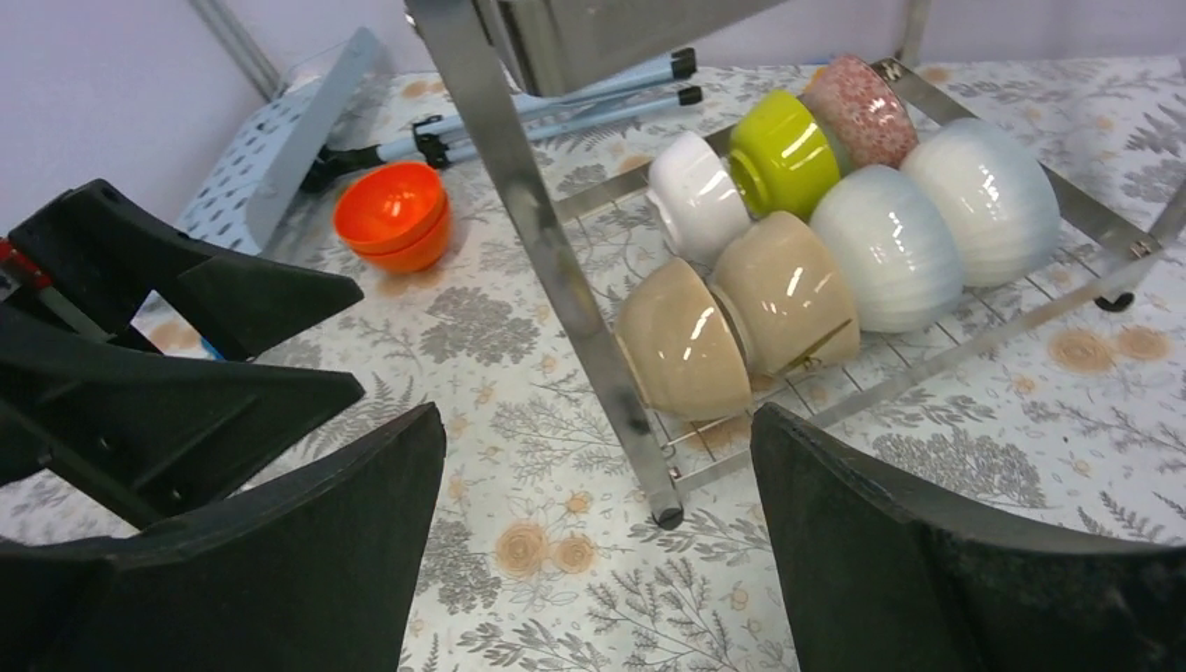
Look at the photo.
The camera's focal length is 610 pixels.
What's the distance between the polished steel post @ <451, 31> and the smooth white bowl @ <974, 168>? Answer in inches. I get 13.2 inches.
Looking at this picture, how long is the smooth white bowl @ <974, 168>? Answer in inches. Somewhere around 4.3 inches.
